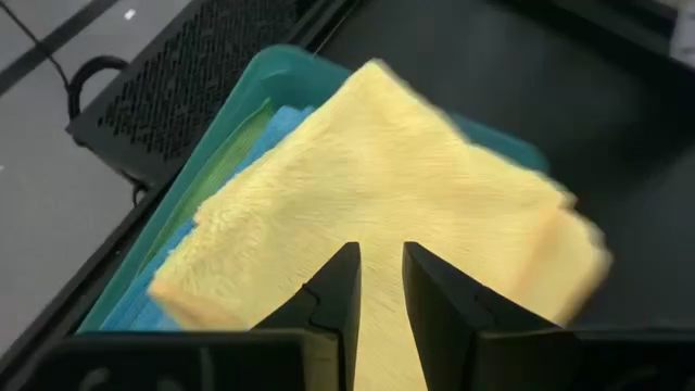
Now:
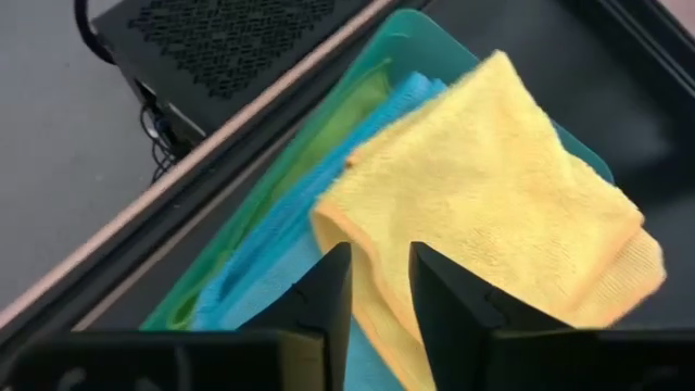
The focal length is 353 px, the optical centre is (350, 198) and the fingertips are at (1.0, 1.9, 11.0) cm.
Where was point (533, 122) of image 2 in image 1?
[421, 122]
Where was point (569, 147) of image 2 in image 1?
[474, 139]
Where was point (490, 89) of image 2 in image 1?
[360, 101]
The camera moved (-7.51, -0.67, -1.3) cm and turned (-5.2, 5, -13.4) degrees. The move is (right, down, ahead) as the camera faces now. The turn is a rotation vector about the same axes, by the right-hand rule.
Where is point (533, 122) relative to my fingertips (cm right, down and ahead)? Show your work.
Same point in image 1: (421, 122)
Lens distortion: small
With the camera's turn undone = (421, 122) rotated by (5.2, -5, 13.4) degrees = (410, 105)
Disparity in x = 410 - 533 = -123 px
Pixels from centre = 410 - 350 = 60 px
Depth = (focal length * move right - pixels from centre * move ahead) / disparity = (353 * (-7.51) - 60 * (-1.3)) / (-123) = (-2651.03 - (-78)) / (-123) = -2573.03 / (-123) = 20.9 cm
Right of the camera ≈ 11.0 cm
Down from the camera ≈ -4.6 cm
Offset = (right, down, depth) - fingertips = (11.0, -4.6, 20.9) - (1.0, 1.9, 11.0) = (10.0, -6.5, 9.9) cm
Between the fingers? no
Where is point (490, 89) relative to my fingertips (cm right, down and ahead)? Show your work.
Same point in image 1: (360, 101)
Lens distortion: small
With the camera's turn undone = (360, 101) rotated by (5.2, -5, 13.4) degrees = (356, 68)
Disparity in x = 356 - 490 = -134 px
Pixels from centre = 356 - 350 = 6 px
Depth = (focal length * move right - pixels from centre * move ahead) / disparity = (353 * (-7.51) - 6 * (-1.3)) / (-134) = (-2651.03 - (-7.8)) / (-134) = -2643.23 / (-134) = 19.7 cm
Right of the camera = (x - centre x) * depth / focal length = (490 - 350) * 19.7 / 353 = 7.8 cm
Down from the camera = (y - centre y) * depth / focal length = (89 - 198) * 19.7 / 353 = -6.1 cm
Offset = (right, down, depth) - fingertips = (7.8, -6.1, 19.7) - (1.0, 1.9, 11.0) = (6.8, -8.0, 8.7) cm
Between the fingers? no
